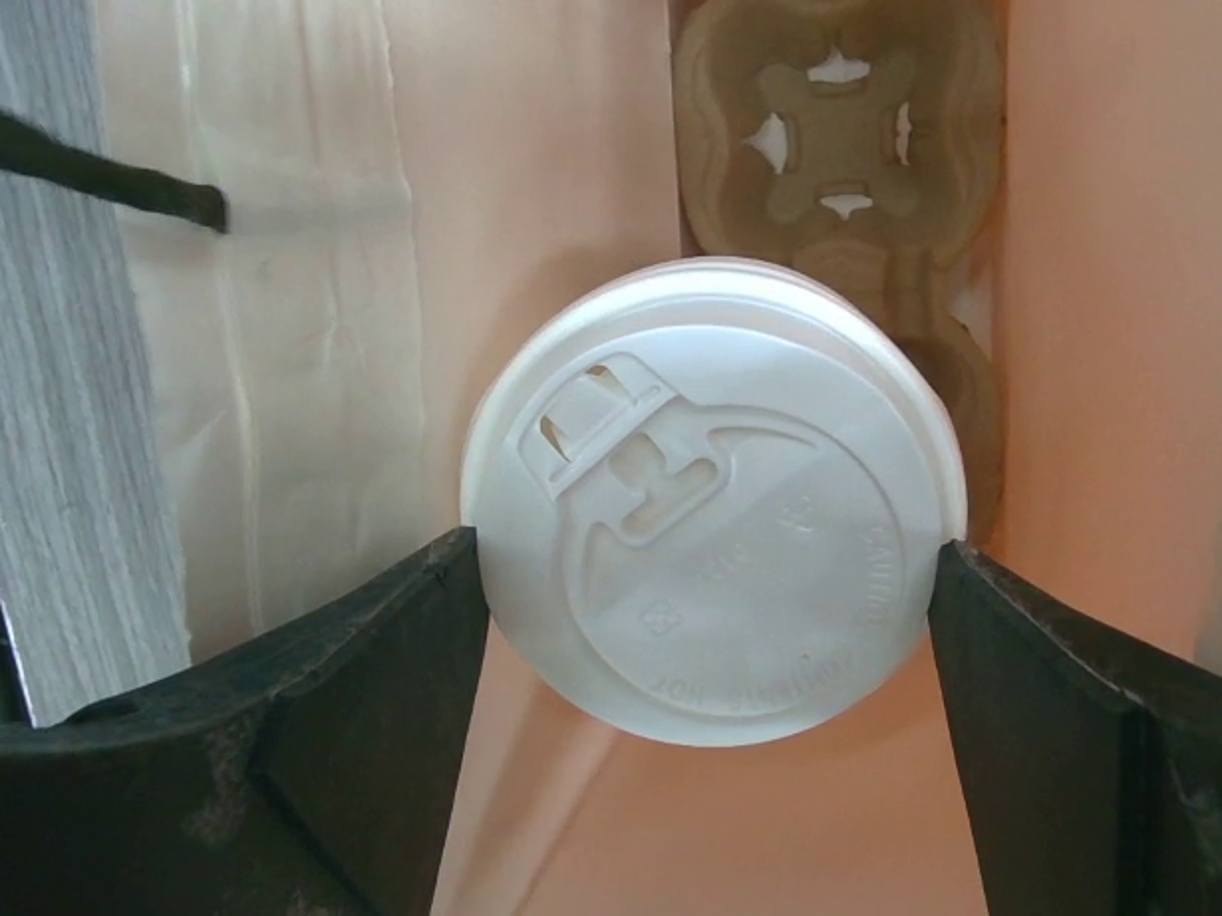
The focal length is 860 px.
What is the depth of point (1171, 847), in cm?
6.9
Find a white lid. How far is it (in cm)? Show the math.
Position in the image: (716, 473)
Edge pixels: (538, 331), (885, 678)
Size in the image = √((885 − 538)² + (678 − 331)²) = 491 px
True size ≈ 7.6 cm
Depth = focal length × true size ÷ size in the image = 860 × 7.6 ÷ 491 = 13.3 cm
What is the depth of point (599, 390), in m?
0.127
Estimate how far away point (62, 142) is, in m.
0.235
